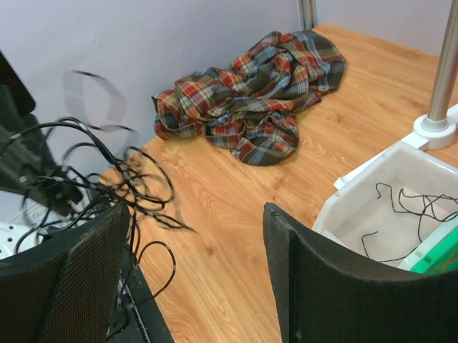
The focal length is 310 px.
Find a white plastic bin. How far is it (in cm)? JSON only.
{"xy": [358, 214], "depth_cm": 45.7}
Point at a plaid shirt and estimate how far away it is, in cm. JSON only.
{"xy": [235, 103], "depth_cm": 61.0}
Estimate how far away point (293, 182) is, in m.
0.537
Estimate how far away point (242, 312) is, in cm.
43.0
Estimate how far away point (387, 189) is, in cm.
45.8
